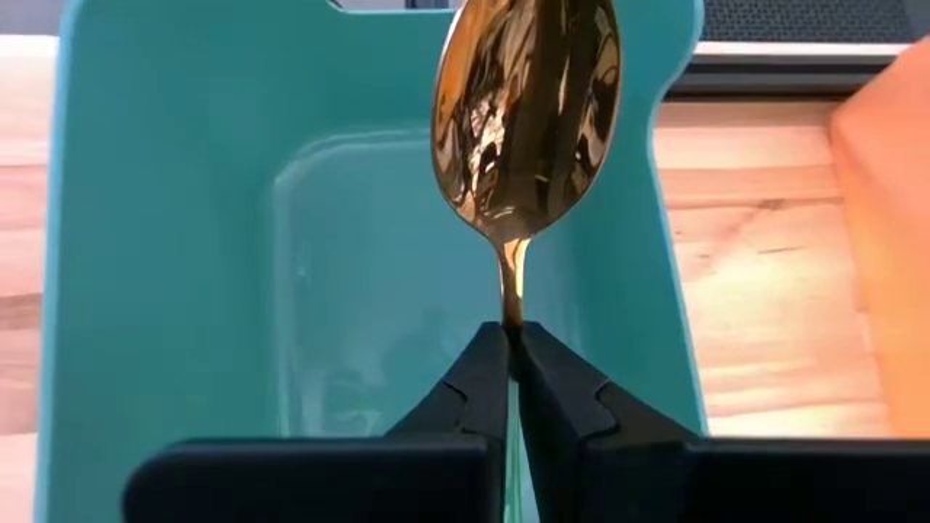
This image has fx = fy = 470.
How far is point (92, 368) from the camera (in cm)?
11.3
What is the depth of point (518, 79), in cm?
9.4
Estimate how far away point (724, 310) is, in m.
0.256
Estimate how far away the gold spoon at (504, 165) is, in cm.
10.1
